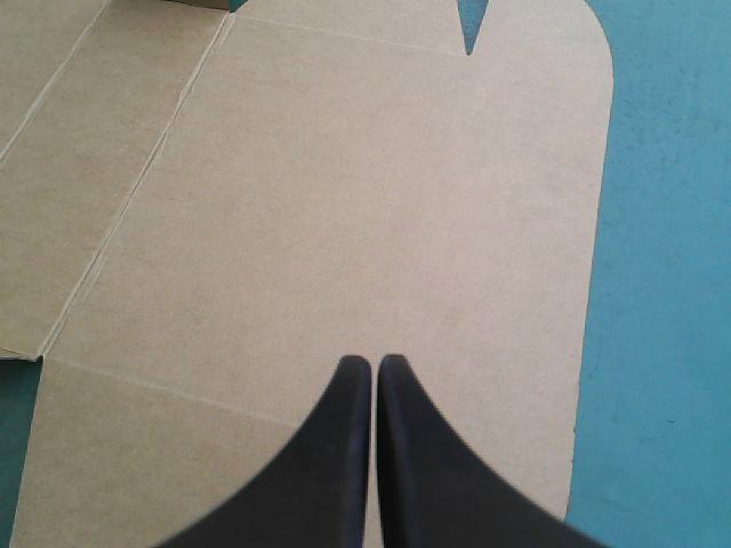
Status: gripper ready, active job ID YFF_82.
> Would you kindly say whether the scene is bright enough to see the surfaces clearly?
Yes, the scene is lit well enough to see the surfaces clearly.
> Depth to the point at (563, 103), please. Tell me briefly.
Roughly 386mm from the viewpoint.
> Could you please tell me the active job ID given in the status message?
The active job ID is YFF_82.
> In this picture, how far from the camera is the point located at (344, 206)? Tell me briefly.
About 350mm from the camera.
> Let me know the depth of the point at (94, 262). Answer in a sentence.
The point at (94, 262) sits about 332mm away.
> How far would I have to move to get from the point at (169, 336) to the point located at (344, 206) in a straight line? Tell me briefly.
Approximately 126mm.
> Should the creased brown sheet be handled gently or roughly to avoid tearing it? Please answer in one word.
Gently
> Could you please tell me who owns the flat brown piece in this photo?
I'm sorry, but the photo doesn't show who owns it.
